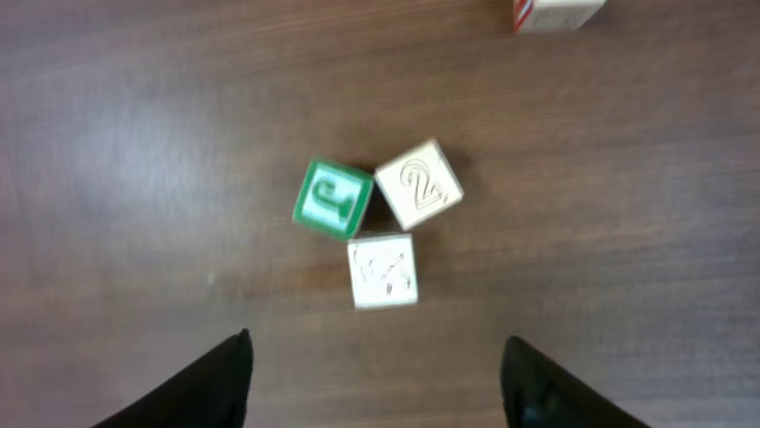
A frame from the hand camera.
To point right at the green-faced cube, I need to shift 0.02 m left and 0.01 m up.
Along the gripper's pointing direction, the green-faced cube lies ahead of the fingertips by 0.09 m.
